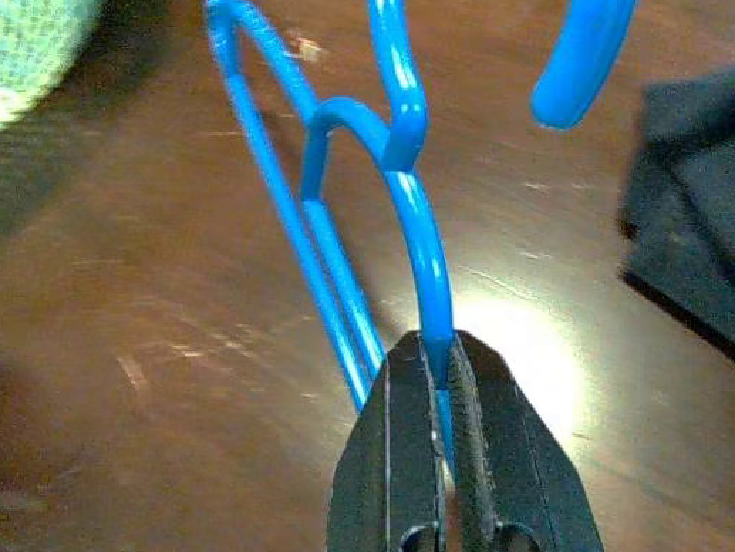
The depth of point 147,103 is 27.9 centimeters.
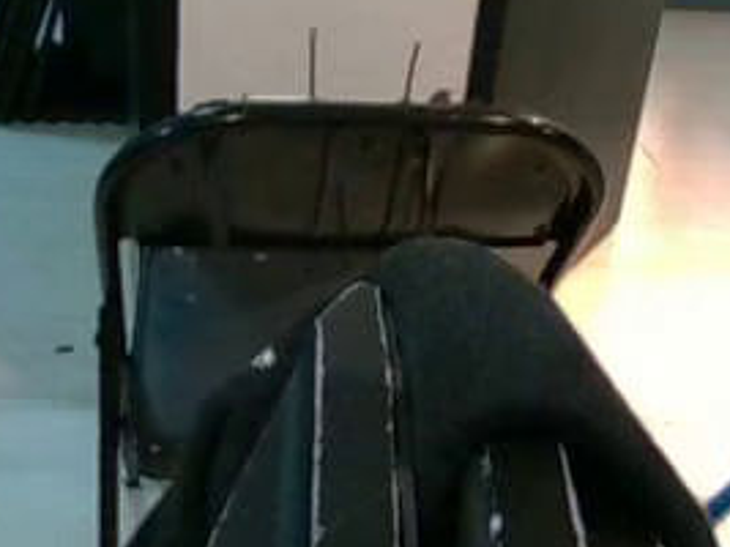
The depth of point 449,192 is 92.8 centimeters.
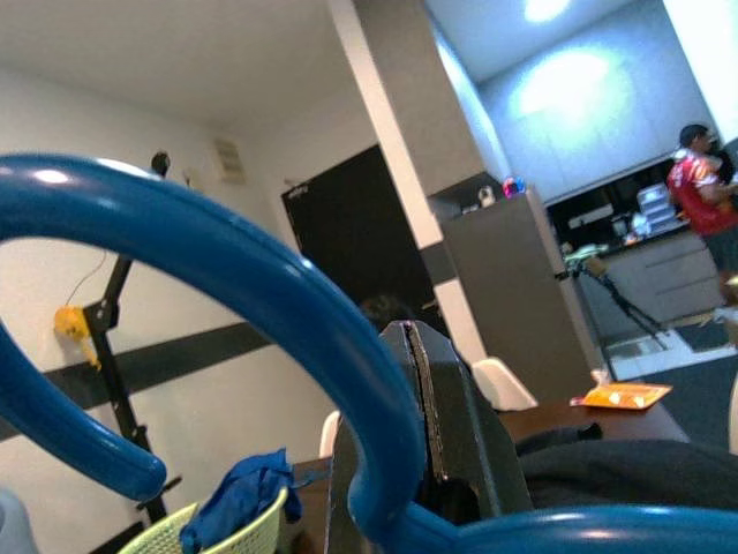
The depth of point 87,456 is 8.8 centimeters.
